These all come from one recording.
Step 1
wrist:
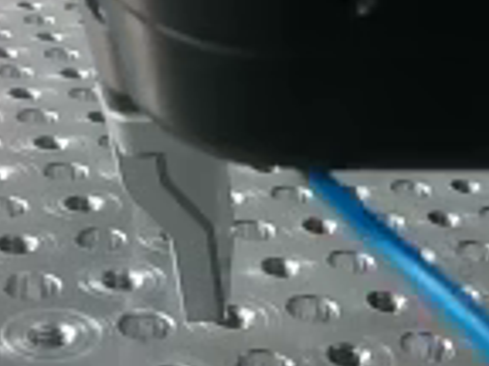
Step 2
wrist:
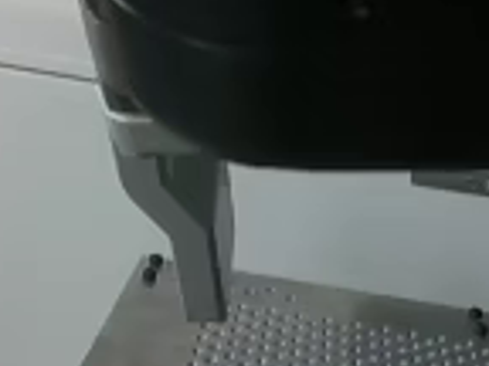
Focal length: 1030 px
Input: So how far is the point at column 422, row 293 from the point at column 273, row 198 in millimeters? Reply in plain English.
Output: From the point at column 422, row 293 to the point at column 273, row 198 it is 218 millimeters.
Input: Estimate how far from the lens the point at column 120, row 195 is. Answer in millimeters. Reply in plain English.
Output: The distance from the camera to the point at column 120, row 195 is 1248 millimeters.
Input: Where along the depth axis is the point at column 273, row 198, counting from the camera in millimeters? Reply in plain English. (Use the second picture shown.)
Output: The estimated depth of the point at column 273, row 198 from the camera is 1226 millimeters.
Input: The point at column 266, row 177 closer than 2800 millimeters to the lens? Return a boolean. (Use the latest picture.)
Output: True
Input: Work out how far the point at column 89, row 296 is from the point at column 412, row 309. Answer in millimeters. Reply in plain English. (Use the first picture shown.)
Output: The direct distance between the point at column 89, row 296 and the point at column 412, row 309 works out to 54 millimeters.
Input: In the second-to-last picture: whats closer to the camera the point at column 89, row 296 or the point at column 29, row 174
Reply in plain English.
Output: Between the point at column 29, row 174 and the point at column 89, row 296, the nearer to the camera turns out to be the point at column 89, row 296.
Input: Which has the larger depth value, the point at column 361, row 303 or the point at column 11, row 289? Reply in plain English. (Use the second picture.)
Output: Of the point at column 361, row 303 and the point at column 11, row 289, the one with the larger depth is the point at column 11, row 289.
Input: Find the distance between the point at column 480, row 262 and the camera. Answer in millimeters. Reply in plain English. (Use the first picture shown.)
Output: The depth of the point at column 480, row 262 is 193 millimeters.
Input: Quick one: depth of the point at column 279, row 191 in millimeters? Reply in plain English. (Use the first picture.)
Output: The photo places the point at column 279, row 191 at a depth of 213 millimeters.
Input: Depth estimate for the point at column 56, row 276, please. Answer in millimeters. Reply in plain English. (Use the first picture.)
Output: The point at column 56, row 276 sits 170 millimeters from the camera.
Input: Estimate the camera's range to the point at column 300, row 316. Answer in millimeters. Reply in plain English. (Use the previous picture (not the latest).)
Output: The point at column 300, row 316 is at a depth of 170 millimeters.
